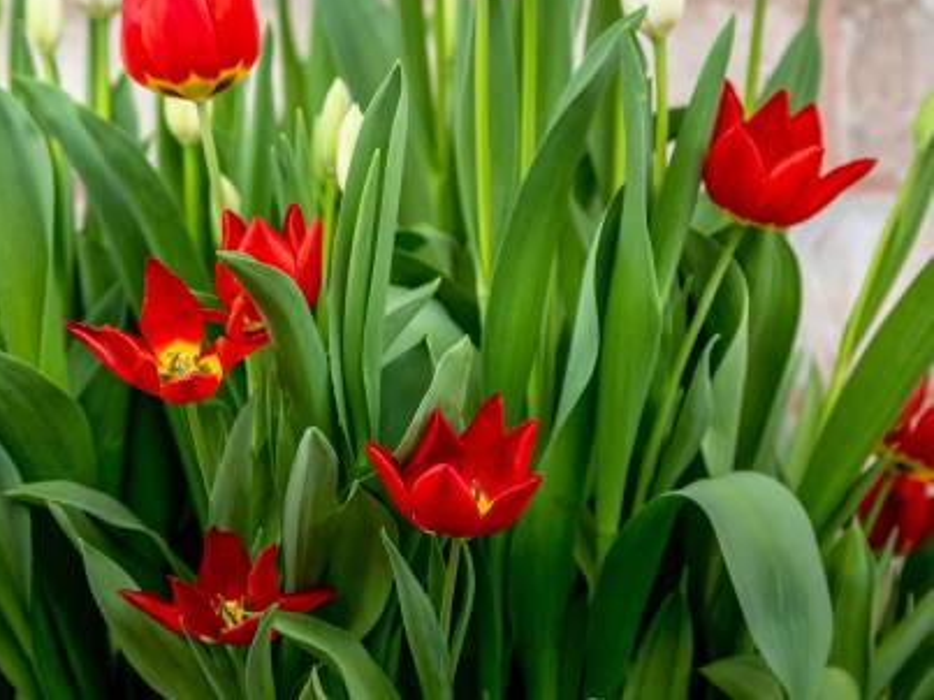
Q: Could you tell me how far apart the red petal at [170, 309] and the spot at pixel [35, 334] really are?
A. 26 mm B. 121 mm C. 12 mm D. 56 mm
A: B
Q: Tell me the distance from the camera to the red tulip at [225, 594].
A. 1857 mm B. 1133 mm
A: B
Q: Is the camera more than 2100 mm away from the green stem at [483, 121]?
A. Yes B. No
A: B
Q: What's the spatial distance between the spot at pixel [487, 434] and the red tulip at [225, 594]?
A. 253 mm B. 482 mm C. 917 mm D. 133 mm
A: D
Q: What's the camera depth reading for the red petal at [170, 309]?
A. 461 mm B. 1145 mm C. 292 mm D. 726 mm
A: B
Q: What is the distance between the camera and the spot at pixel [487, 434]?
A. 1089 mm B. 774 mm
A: A
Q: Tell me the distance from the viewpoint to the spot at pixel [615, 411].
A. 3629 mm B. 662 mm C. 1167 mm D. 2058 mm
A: C
